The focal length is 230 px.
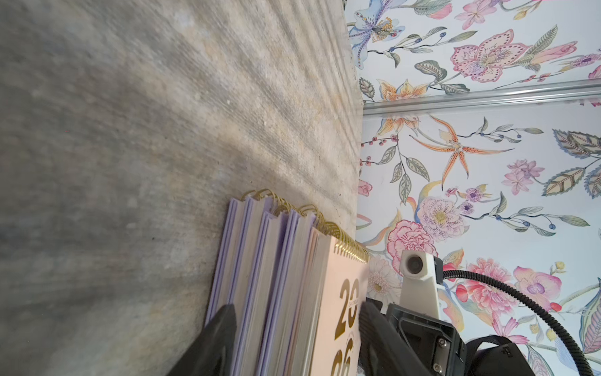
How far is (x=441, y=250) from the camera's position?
63.8 cm

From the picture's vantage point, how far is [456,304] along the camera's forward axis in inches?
23.57

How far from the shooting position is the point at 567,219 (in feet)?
1.834

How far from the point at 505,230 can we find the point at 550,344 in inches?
9.57

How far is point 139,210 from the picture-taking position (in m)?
0.099

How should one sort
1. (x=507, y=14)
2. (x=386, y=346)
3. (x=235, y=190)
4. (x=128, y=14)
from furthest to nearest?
1. (x=507, y=14)
2. (x=235, y=190)
3. (x=128, y=14)
4. (x=386, y=346)

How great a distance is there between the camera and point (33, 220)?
69 millimetres

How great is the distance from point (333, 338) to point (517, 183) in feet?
2.407

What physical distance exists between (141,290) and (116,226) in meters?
0.030

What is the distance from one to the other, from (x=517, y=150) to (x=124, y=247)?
2.822 ft

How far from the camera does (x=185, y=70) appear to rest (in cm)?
11.9

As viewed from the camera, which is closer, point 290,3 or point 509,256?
point 290,3

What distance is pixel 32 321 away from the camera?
0.228ft

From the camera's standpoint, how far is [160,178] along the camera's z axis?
10.7 cm

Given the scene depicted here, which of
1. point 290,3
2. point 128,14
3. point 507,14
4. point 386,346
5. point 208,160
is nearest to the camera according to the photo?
point 386,346

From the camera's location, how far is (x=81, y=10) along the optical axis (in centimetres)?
7.9

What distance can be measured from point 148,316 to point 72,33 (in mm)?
108

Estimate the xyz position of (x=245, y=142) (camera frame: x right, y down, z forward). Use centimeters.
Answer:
(-4.0, -3.1, 16.7)

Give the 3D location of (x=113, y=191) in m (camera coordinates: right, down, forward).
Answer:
(-0.074, 0.001, 0.090)

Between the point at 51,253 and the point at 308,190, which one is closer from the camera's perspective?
the point at 51,253

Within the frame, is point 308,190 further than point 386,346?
Yes

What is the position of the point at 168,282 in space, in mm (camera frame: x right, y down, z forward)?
(-65, 43, 112)

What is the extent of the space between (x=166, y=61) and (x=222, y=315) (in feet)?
0.360
